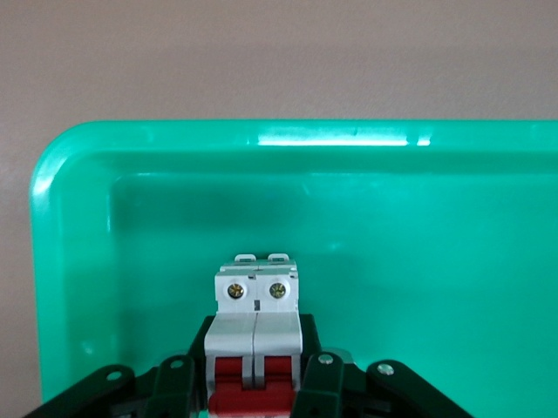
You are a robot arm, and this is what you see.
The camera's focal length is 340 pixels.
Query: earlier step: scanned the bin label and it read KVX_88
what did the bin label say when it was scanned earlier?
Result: the bin label read KVX_88.
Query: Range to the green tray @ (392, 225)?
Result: About 18.7cm
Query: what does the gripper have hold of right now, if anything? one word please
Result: breaker
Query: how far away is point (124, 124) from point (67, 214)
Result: About 5.3cm
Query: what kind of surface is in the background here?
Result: a plain beige-brown surface
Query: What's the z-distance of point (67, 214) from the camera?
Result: About 16.4cm
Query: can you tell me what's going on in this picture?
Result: a black gripper is holding a white circuit breaker with a red lower part over a shiny green tray.
